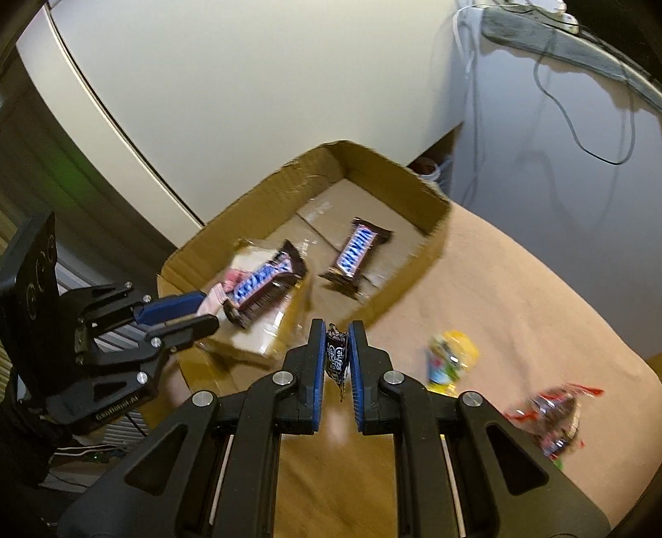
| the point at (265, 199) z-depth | 27 centimetres. |
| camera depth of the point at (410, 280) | 21 centimetres. |
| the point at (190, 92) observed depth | 18 centimetres. |
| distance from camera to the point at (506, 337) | 18 centimetres. |
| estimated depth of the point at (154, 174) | 21 centimetres. |
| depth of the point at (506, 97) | 37 centimetres. |
